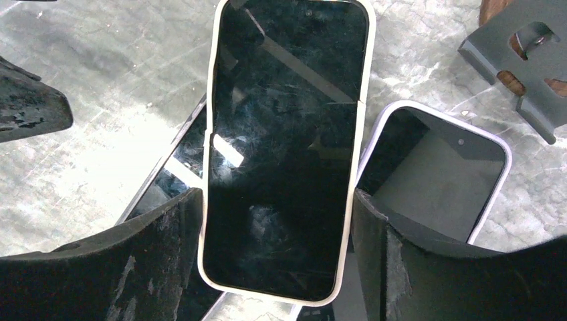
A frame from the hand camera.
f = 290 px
If the robot was trying to centre the lilac-cased phone at (434, 174), did its aim overshoot to the left?
[a] yes
[b] no
=> a
Suppose someone nudged the lilac-cased phone at (434, 174) closer to the gripper. In the camera's view, would it shift right or left?
[a] left
[b] right
=> a
